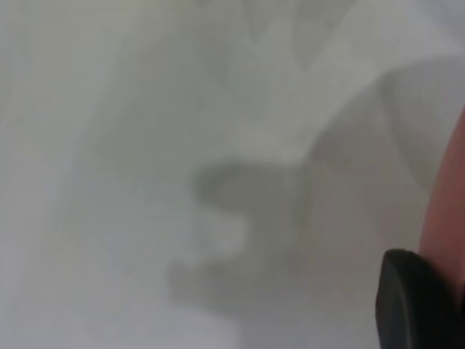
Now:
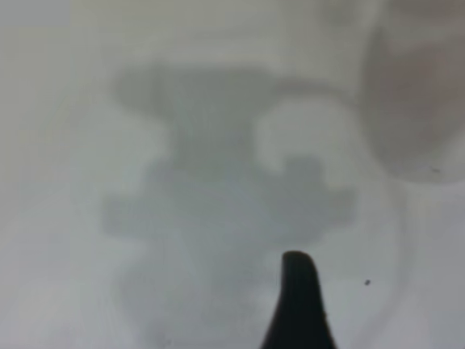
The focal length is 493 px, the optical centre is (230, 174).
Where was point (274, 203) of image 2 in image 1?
[331, 318]
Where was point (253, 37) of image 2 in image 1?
[263, 174]
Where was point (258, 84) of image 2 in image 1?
[281, 212]
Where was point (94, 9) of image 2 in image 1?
[124, 194]
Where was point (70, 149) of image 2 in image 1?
[133, 319]
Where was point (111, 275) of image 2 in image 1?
out of view
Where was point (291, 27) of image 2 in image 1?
[294, 155]
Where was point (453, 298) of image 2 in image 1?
out of view
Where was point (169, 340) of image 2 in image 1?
out of view
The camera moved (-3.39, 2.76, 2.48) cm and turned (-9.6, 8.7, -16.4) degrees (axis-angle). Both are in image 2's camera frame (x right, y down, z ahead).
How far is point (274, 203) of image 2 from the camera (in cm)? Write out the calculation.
In image 1: (331, 318)
Lens distortion: small
With the camera's turn undone = (331, 318) rotated by (9.6, -8.7, 16.4) degrees = (223, 242)
Parallax in x = 223 - 274 = -51 px
Pixels from centre = 223 - 230 = -7 px
Depth = (focal length * move right - pixels from centre * move ahead) / parallax = (493 * (-3.39) - (-7) * 2.48) / (-51) = (-1671.27 - (-17.36)) / (-51) = -1653.91 / (-51) = 32.4 cm
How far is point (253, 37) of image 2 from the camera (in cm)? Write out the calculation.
In image 1: (263, 174)
Lens distortion: small
With the camera's turn undone = (263, 174) rotated by (9.6, -8.7, 16.4) degrees = (199, 90)
Parallax in x = 199 - 253 = -54 px
Pixels from centre = 199 - 230 = -31 px
Depth = (focal length * move right - pixels from centre * move ahead) / parallax = (493 * (-3.39) - (-31) * 2.48) / (-54) = (-1671.27 - (-76.88)) / (-54) = -1594.39 / (-54) = 29.5 cm
